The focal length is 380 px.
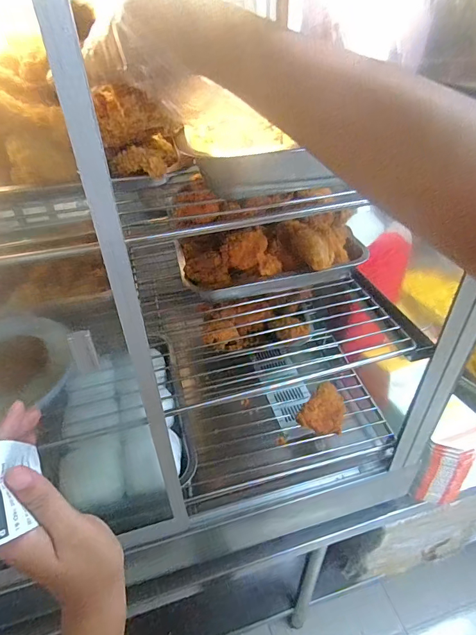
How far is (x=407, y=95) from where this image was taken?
176 millimetres

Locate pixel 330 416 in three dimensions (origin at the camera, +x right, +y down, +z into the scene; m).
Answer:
(0.143, 0.152, 0.592)

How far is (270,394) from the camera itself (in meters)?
0.718

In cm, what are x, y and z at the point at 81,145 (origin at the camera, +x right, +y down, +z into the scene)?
(-9.1, -10.0, 22.4)

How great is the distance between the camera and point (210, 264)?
55.2cm

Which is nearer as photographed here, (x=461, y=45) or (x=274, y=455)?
(x=461, y=45)

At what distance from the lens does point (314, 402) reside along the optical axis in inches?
23.67

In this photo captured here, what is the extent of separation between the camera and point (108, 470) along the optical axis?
1.768 ft

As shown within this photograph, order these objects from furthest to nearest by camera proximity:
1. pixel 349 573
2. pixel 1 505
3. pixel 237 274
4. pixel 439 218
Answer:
pixel 349 573
pixel 237 274
pixel 1 505
pixel 439 218

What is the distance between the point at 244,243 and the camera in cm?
53.9

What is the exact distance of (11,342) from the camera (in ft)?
1.484

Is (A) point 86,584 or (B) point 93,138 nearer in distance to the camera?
(B) point 93,138

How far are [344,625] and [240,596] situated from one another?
434mm

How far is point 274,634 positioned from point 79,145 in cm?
141.7

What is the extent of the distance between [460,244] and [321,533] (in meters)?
0.909

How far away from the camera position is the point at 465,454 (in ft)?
2.070

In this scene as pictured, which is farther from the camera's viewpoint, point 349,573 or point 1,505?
point 349,573

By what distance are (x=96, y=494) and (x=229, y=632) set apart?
78.6 cm

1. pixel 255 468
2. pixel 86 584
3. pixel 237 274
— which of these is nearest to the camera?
pixel 86 584

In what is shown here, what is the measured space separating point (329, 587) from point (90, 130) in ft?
4.456

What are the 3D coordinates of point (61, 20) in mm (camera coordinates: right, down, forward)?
(-87, -147, 190)

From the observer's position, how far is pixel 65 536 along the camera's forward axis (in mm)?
239
